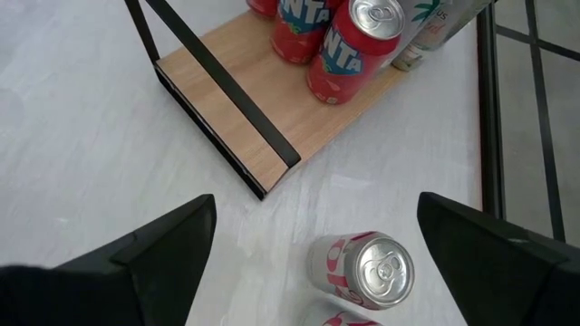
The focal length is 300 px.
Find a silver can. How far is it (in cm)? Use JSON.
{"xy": [363, 271], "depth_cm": 24.4}
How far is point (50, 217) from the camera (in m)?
0.308
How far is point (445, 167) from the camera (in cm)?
43.0
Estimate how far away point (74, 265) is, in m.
0.061
